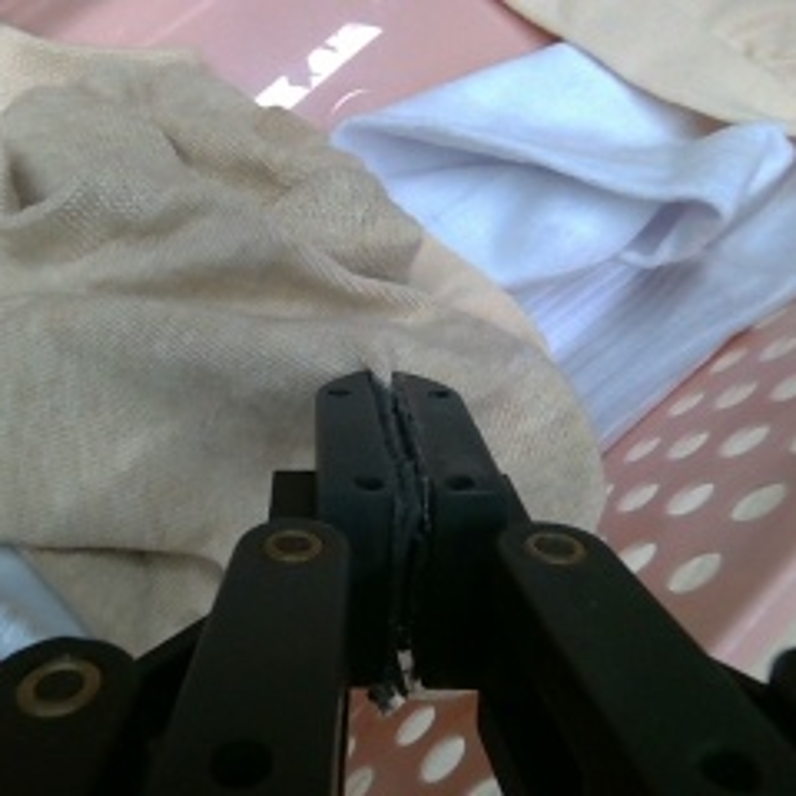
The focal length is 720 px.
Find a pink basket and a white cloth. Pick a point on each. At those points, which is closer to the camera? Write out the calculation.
Pink basket: pixel (767, 465), depth ~ 11.6 cm
White cloth: pixel (651, 223), depth ~ 15.7 cm
Comparison: 11.6 < 15.7
Closer: pink basket
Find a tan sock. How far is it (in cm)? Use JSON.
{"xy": [794, 61], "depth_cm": 19.2}
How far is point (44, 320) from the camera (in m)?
0.108
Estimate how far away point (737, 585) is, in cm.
9.8
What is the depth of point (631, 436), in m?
0.168
